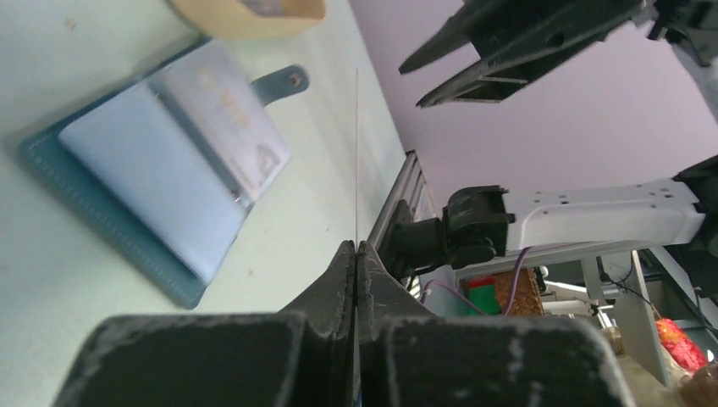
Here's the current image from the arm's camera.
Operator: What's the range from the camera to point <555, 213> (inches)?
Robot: approximately 16.2 in
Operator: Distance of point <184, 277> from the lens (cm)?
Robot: approximately 18.3 cm
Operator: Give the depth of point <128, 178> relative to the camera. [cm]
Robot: approximately 16.5 cm
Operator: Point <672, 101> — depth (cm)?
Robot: approximately 62.1 cm
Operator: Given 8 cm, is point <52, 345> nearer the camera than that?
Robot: no
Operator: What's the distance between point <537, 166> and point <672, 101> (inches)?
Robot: approximately 9.3 in
